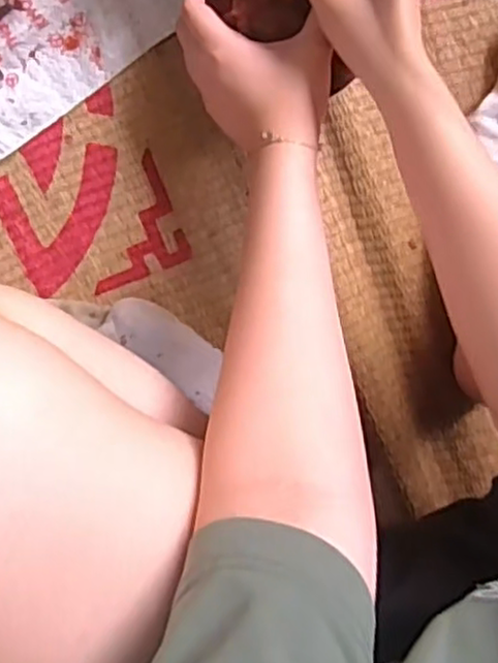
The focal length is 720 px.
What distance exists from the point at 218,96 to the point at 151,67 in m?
0.11

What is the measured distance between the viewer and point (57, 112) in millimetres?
533

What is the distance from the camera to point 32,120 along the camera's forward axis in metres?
0.53

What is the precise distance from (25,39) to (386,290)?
1.123 feet

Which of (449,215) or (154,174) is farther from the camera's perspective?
(154,174)

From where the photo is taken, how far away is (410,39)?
1.295 feet

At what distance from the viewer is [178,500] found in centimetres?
32.5

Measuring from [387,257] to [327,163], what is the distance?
87 millimetres

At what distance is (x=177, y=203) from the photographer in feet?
1.83

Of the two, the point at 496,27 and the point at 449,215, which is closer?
the point at 449,215

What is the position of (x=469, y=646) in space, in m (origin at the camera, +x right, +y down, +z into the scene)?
(0.086, 0.122, 0.324)

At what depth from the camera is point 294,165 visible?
1.395 feet

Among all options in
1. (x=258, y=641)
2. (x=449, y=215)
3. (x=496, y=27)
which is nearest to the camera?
(x=258, y=641)

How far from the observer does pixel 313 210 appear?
42.9 centimetres

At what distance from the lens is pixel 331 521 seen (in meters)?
0.31

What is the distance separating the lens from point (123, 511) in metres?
0.30

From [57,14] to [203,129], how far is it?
5.57 inches

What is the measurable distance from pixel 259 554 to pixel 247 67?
0.922 ft

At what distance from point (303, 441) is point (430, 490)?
328mm

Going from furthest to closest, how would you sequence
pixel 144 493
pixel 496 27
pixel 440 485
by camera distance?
pixel 440 485 > pixel 496 27 > pixel 144 493

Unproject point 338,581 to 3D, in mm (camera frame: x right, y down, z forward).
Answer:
(32, 91, 295)

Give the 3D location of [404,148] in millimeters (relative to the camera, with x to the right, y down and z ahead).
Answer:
(86, -102, 397)
